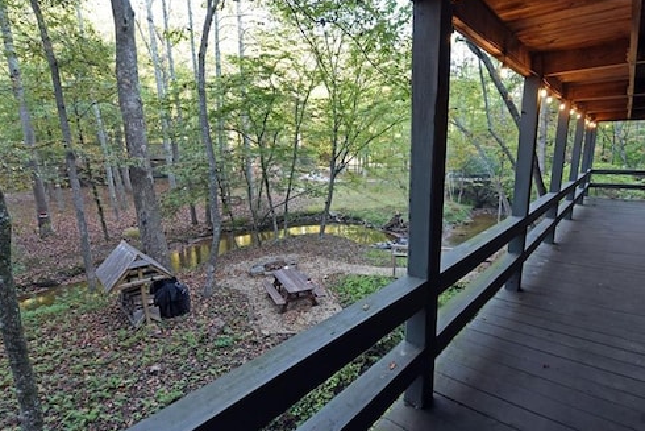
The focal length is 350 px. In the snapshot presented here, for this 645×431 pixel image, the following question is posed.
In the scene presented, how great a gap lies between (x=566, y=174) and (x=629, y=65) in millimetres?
12707

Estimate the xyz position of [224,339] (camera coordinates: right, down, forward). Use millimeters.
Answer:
(-1447, 1870, 5376)

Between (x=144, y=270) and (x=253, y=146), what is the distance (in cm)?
508

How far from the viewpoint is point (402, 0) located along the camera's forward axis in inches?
270

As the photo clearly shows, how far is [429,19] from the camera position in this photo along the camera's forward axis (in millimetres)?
1540

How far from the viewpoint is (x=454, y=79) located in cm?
980

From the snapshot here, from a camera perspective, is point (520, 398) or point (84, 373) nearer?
point (520, 398)

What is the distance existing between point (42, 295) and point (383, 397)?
30.0 feet

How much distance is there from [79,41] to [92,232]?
7332 millimetres

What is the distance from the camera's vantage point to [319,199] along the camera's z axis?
18186 millimetres

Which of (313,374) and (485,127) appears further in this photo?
(485,127)

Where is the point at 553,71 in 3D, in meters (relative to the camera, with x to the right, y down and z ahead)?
(2.13, -1.31, 3.12)

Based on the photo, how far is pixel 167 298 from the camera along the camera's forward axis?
20.0 ft

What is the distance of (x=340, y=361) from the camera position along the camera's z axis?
124cm

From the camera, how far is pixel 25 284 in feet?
28.0

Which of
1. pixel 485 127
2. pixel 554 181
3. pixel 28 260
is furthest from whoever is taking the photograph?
pixel 485 127

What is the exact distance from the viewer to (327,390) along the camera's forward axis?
4129 mm

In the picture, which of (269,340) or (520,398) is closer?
(520,398)

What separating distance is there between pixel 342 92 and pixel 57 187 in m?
12.5

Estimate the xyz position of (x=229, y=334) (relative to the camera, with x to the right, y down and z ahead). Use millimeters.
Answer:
(-1417, 1854, 5562)

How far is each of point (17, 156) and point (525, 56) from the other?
9.04 m

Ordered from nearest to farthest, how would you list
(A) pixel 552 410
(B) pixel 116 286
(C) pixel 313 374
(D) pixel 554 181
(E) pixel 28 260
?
(C) pixel 313 374 → (A) pixel 552 410 → (D) pixel 554 181 → (B) pixel 116 286 → (E) pixel 28 260

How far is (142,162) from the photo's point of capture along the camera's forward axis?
7.20 m
